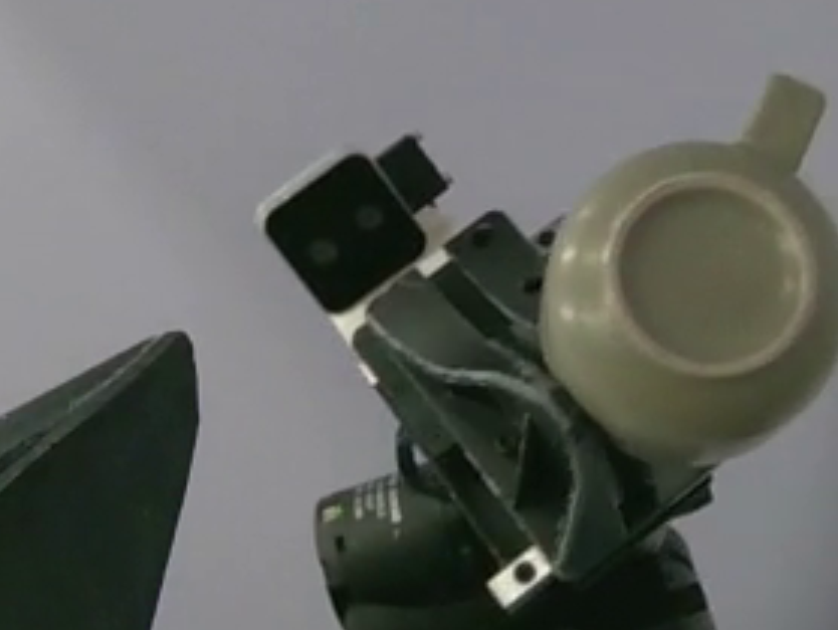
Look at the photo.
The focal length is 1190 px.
the beige cup at (694, 308) real width (cm) ... 6.2
